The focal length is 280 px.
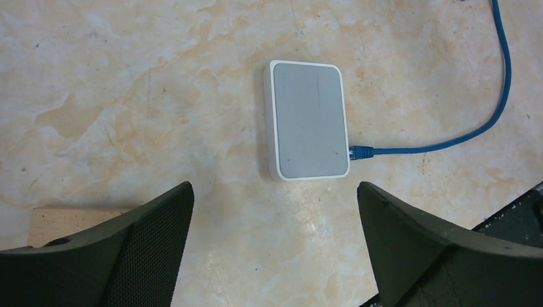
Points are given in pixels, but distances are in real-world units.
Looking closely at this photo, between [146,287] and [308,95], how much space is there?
0.193 m

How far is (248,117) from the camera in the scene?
0.249m

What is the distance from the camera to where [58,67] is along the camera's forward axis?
0.209m

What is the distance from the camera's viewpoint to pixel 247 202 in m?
0.241

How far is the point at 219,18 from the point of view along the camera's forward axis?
252mm

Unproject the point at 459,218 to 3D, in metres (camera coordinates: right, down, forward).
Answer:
(0.211, 0.073, 0.311)

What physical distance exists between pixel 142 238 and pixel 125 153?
14.5 cm

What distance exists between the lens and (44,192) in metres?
0.198

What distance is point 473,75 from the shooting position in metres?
0.344

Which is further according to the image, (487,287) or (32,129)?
(32,129)

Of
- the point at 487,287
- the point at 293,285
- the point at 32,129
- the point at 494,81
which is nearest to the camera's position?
the point at 487,287

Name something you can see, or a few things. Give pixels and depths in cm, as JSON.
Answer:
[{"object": "wooden block", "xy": [66, 217], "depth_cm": 18.8}]

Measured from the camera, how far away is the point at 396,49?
311mm

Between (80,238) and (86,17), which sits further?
(86,17)

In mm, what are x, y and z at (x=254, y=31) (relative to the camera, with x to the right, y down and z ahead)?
(-15, -113, 261)

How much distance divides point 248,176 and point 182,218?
11.6 cm

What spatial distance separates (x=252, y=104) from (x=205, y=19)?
3.34 inches

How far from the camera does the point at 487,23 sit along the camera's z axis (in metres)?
0.364
